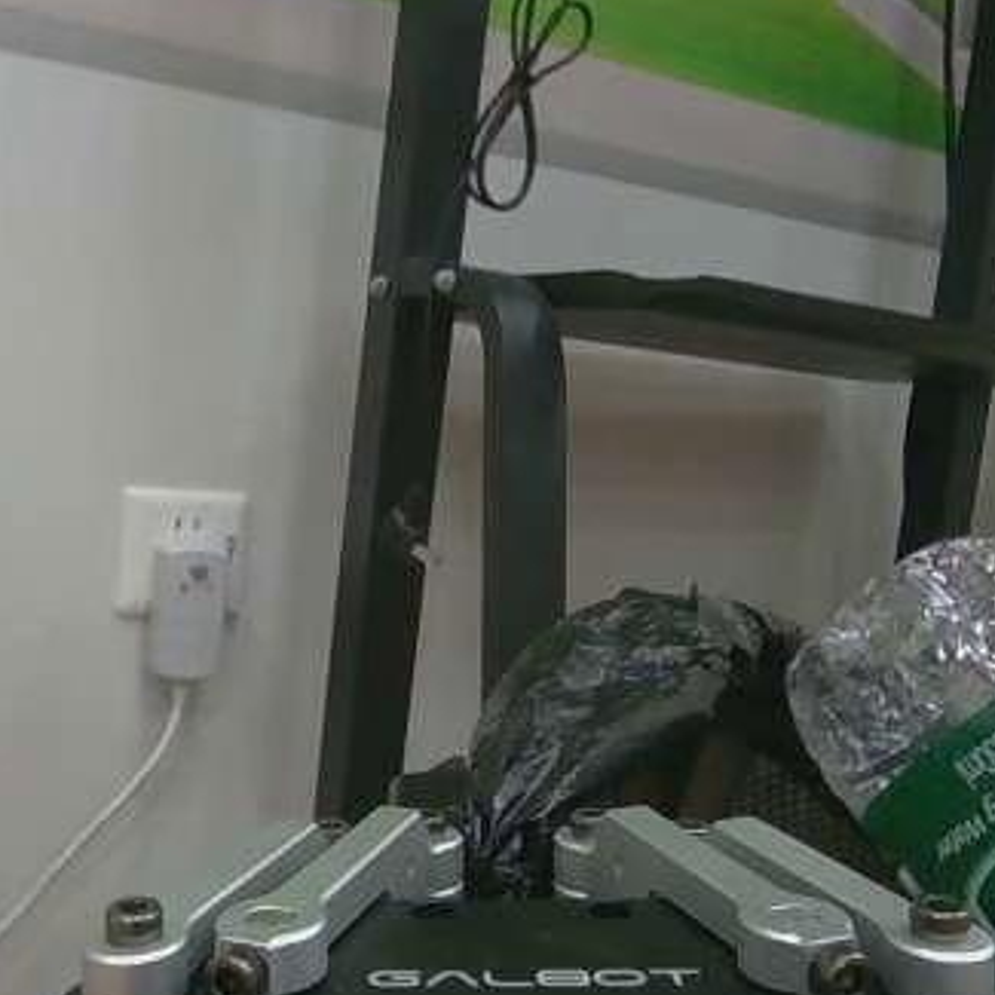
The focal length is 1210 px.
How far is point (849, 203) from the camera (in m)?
1.05
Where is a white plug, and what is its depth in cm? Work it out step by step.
Position in the image: (188, 564)
Edge pixels: (183, 681), (191, 532)
Size in the image = sqrt((191 - 183)**2 + (681 - 532)**2) = 149 px
True size ~ 9.9 cm
Distance from the camera = focal length * true size / size in the image = 1210 * 9.9 / 149 = 80.4 cm
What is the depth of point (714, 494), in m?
1.02
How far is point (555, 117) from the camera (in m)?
0.90
